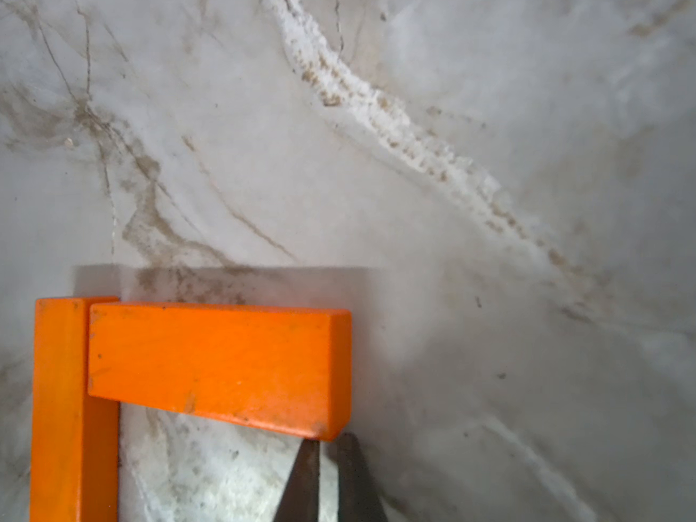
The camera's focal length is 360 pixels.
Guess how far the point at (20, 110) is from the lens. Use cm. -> Approximately 15.8 centimetres.
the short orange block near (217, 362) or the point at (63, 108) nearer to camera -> The short orange block near (217, 362).
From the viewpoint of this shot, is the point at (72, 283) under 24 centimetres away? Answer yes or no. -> Yes.
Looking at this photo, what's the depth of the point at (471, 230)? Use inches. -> Approximately 3.6 inches.
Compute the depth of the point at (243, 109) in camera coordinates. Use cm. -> Approximately 11.5 centimetres.
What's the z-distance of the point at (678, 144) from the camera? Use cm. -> Approximately 7.8 centimetres.
